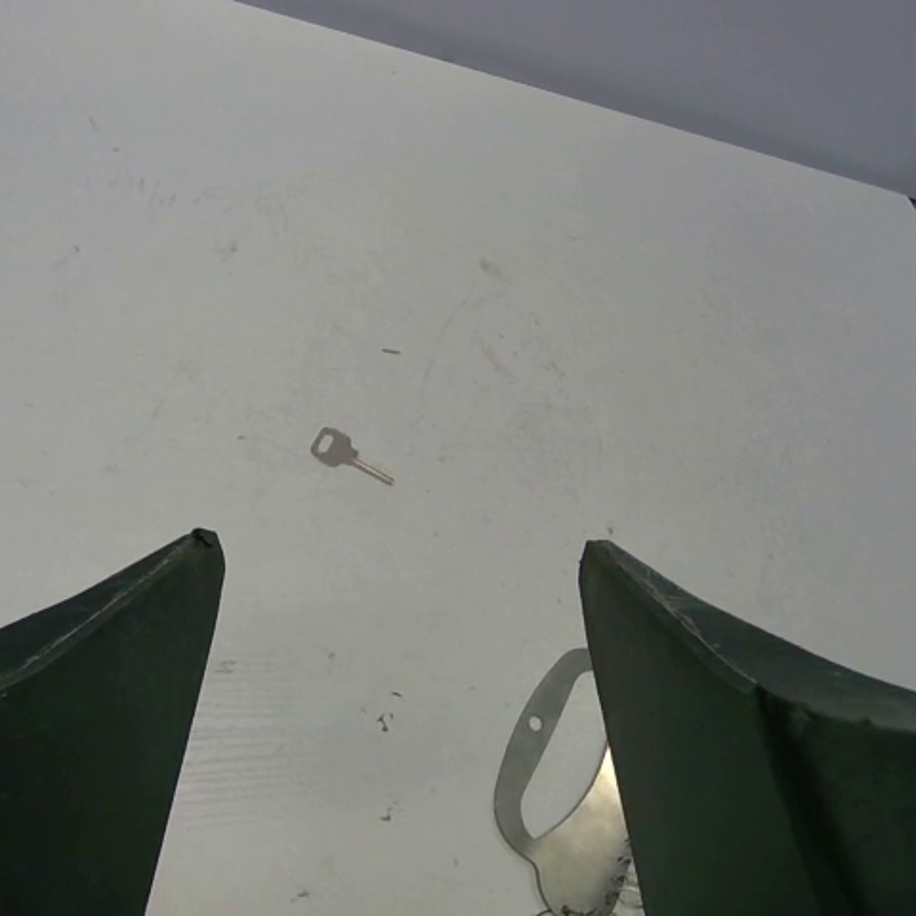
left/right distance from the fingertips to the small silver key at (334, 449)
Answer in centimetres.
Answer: 4.9cm left
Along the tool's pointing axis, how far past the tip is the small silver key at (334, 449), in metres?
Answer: 0.205m
